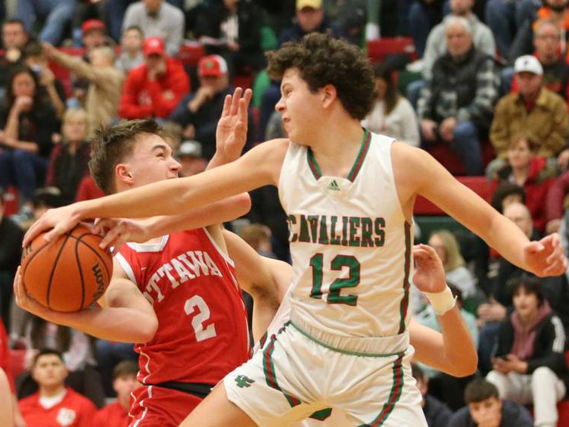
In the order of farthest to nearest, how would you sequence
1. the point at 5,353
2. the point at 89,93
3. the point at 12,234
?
1. the point at 89,93
2. the point at 12,234
3. the point at 5,353

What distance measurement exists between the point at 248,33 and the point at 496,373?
6.24 meters

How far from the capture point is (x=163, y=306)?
4740 mm

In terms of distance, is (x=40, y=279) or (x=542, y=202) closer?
(x=40, y=279)

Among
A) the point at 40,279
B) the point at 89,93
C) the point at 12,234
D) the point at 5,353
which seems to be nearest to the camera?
the point at 40,279

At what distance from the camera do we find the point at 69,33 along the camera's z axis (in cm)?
1556

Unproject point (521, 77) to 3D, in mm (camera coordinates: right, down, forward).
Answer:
(2270, -1300, 10500)

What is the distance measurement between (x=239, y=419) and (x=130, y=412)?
68 centimetres

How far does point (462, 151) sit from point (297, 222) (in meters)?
7.03

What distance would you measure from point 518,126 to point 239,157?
6.44m

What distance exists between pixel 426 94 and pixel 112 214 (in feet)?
24.9

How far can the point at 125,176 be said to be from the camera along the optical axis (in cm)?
490

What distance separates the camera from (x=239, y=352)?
15.9 feet

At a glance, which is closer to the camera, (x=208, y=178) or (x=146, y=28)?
(x=208, y=178)

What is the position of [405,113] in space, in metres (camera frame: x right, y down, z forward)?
(1.21, -0.99, 10.96)

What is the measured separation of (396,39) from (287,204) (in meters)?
9.58

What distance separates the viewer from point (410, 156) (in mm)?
4252

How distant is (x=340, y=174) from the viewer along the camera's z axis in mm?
4298

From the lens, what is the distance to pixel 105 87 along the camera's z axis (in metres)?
12.8

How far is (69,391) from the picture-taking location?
8908mm

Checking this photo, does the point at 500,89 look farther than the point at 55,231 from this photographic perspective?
Yes

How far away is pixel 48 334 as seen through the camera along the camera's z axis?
10.0m

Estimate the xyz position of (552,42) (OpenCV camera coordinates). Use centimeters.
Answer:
(267, -171, 1094)
